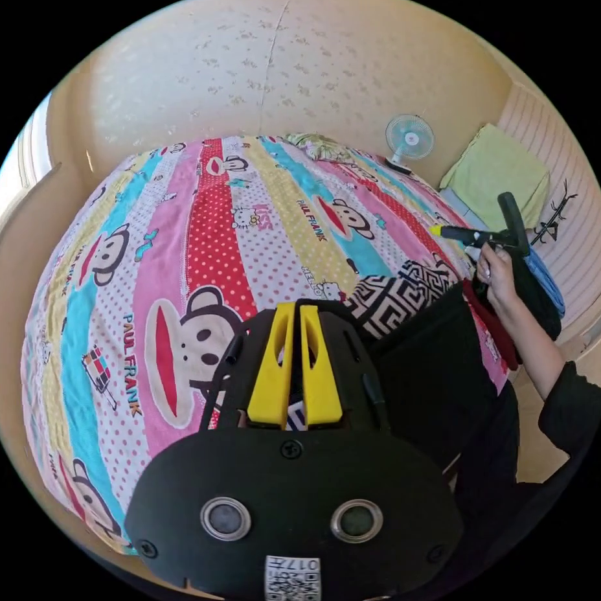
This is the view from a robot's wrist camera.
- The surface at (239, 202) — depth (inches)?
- roughly 17.0 inches
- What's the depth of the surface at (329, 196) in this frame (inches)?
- roughly 21.3 inches
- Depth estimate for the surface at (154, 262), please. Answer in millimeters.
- roughly 303 millimeters
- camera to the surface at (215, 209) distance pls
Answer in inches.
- roughly 15.8 inches
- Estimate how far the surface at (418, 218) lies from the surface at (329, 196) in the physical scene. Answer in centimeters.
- roughly 40.4 centimeters
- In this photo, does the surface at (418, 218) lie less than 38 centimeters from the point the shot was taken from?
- no
